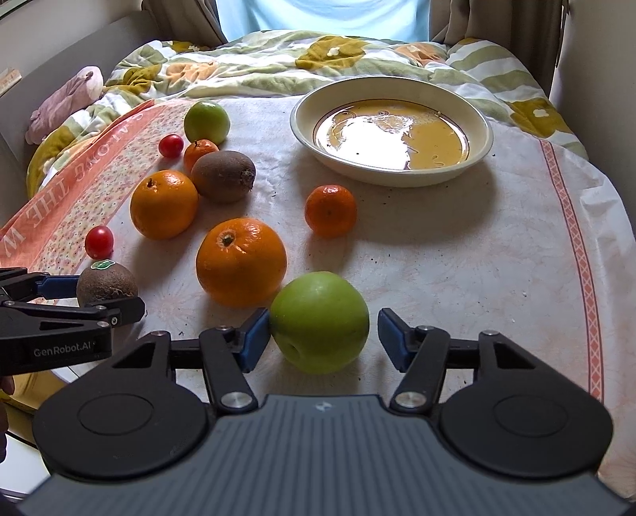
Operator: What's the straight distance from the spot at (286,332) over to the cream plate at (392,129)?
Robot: 24.7 cm
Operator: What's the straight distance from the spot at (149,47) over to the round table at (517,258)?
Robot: 162.2 cm
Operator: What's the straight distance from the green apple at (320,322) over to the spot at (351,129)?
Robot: 23.7 cm
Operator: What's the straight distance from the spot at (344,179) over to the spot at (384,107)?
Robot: 13.5 cm
